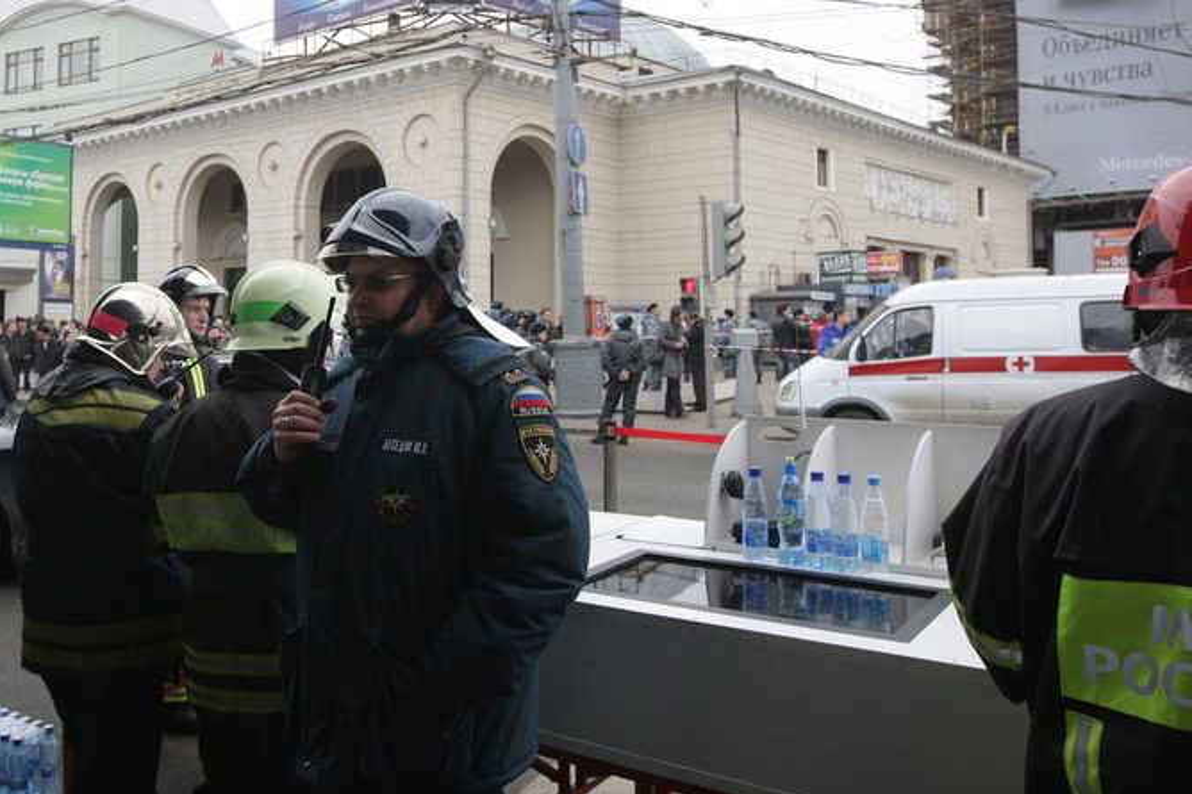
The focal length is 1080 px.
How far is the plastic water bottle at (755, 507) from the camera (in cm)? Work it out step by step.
Opposite edges: (755, 466), (755, 560)
True size ≈ 33.2 cm
Size in the image = 560 − 466 = 94 px
Depth = focal length × true size ÷ size in the image = 1080 × 33.2 ÷ 94 = 381.4 cm
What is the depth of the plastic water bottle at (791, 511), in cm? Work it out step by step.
Opposite edges: (790, 456), (790, 564)
True size ≈ 37.4 cm
Size in the image = 564 − 456 = 108 px
Depth = focal length × true size ÷ size in the image = 1080 × 37.4 ÷ 108 = 374.0 cm
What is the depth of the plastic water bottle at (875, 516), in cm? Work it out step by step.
Opposite edges: (871, 473), (874, 570)
True size ≈ 32.9 cm
Size in the image = √((874 − 871)² + (570 − 473)²) = 97 px
Depth = focal length × true size ÷ size in the image = 1080 × 32.9 ÷ 97 = 366.3 cm
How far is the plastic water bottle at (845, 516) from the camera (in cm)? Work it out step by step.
Opposite edges: (843, 472), (847, 573)
True size ≈ 34.1 cm
Size in the image = √((847 − 843)² + (573 − 472)²) = 101 px
Depth = focal length × true size ÷ size in the image = 1080 × 34.1 ÷ 101 = 364.6 cm
